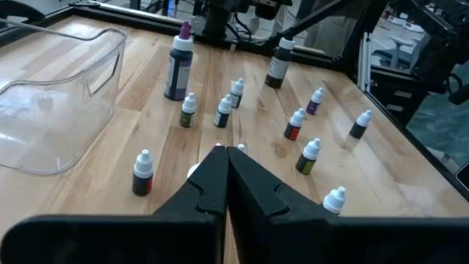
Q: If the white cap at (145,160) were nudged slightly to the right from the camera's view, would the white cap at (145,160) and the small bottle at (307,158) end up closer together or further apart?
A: Closer together
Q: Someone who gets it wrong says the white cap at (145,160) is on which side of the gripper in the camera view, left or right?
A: Right
